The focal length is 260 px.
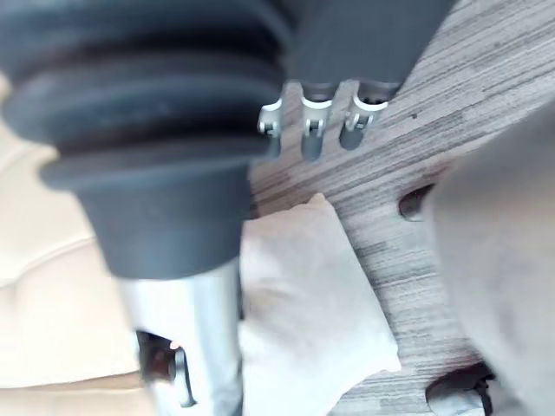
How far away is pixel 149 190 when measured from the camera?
0.209 ft

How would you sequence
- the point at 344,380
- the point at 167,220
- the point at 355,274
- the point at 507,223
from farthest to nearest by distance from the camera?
the point at 355,274 → the point at 344,380 → the point at 507,223 → the point at 167,220

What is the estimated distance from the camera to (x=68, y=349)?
0.413m

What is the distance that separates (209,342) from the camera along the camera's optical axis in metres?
0.090

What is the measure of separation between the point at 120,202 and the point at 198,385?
70 mm

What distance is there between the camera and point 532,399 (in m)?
0.156

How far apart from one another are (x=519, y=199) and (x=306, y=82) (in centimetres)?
14.4

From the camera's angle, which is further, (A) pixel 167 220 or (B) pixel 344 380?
(B) pixel 344 380

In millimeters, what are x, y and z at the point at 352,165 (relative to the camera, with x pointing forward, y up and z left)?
(603, 121, -190)

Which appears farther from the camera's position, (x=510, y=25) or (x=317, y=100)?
(x=510, y=25)

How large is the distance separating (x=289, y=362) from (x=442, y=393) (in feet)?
1.225

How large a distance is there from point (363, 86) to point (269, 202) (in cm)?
59.3

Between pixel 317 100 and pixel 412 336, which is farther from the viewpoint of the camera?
pixel 412 336

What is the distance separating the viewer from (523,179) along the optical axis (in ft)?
0.471

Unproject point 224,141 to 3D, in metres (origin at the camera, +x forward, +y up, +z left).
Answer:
(0.060, 0.018, 0.011)

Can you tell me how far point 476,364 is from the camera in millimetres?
499

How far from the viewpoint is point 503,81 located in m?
0.492

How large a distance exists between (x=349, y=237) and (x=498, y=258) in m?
0.444

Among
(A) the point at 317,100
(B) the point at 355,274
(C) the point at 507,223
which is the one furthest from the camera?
(B) the point at 355,274

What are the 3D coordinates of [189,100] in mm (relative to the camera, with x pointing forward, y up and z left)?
(55, 25, 17)

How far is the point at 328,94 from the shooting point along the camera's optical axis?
10.9 centimetres

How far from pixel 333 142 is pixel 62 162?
62.0 centimetres

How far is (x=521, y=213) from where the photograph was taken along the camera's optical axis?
0.143 m
